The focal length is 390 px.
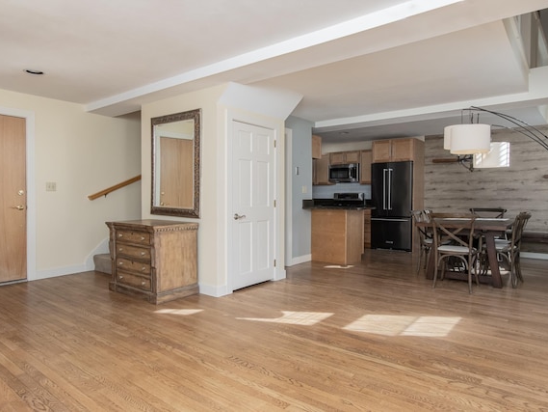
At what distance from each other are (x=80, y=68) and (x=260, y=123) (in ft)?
6.37

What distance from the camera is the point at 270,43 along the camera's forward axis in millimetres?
3198

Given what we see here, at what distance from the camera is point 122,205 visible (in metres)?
6.05

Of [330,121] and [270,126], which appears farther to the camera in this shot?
[330,121]

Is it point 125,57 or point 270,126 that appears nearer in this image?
point 125,57

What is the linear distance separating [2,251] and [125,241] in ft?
5.55

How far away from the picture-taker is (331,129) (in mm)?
6659

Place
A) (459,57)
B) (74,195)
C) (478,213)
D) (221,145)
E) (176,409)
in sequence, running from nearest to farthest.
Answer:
(176,409)
(459,57)
(221,145)
(74,195)
(478,213)

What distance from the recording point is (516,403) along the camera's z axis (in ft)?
6.58

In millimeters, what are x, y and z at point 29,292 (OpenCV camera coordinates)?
(-2685, 952, 4348)

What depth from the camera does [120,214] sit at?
19.8 feet

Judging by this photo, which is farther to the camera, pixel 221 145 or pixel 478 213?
pixel 478 213

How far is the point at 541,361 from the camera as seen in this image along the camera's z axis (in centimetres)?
252

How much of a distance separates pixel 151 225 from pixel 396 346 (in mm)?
2573

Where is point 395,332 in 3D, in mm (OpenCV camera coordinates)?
(959, 996, 3072)

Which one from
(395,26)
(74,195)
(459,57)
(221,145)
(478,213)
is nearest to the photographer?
(395,26)

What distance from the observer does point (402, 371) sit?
2378 mm

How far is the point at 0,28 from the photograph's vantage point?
9.67ft

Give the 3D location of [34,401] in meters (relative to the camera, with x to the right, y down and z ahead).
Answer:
(-1.24, 1.02, 2.05)

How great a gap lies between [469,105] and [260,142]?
9.21 feet

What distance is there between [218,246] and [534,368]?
2908 millimetres

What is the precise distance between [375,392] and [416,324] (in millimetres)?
1283

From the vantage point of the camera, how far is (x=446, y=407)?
197cm
